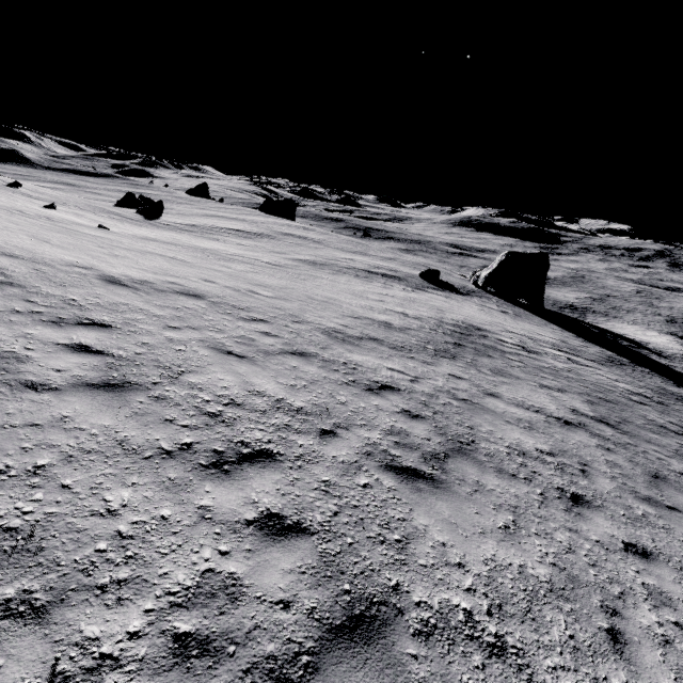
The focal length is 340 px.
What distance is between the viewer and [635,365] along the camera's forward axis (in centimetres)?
2580

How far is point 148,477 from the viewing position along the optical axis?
11.7 feet

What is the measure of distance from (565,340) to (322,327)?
76.6 feet

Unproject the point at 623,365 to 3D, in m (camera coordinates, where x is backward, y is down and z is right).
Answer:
(-24.06, 1.69, 19.89)

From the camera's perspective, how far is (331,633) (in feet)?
9.37

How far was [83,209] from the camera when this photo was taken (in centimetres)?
2931

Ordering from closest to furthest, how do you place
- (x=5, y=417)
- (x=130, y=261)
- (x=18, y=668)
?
(x=18, y=668)
(x=5, y=417)
(x=130, y=261)

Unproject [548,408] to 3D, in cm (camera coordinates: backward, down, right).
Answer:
(-1057, 206, 639)

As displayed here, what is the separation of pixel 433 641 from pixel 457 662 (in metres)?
0.23

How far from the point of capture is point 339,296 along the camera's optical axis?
18375 mm

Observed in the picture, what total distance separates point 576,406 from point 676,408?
957 cm

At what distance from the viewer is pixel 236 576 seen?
299 cm

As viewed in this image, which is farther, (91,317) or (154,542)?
(91,317)

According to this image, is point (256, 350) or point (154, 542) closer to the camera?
point (154, 542)

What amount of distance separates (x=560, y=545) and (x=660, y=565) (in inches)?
73.9

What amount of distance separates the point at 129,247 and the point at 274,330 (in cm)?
941

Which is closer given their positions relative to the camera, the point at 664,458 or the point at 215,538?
the point at 215,538

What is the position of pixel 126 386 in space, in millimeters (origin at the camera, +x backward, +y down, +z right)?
(-4770, 633, -3003)

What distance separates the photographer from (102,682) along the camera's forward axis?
2.10 m

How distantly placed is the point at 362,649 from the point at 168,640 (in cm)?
152

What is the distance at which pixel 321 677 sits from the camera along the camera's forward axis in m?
2.56

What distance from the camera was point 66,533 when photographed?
9.13 ft

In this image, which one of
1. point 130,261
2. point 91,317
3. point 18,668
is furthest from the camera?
point 130,261
